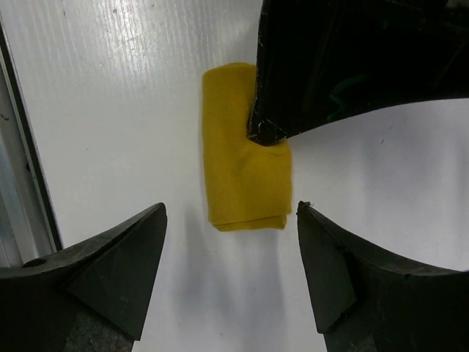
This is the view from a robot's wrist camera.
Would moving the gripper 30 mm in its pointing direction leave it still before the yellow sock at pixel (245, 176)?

nope

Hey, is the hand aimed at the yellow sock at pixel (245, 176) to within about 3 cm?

yep

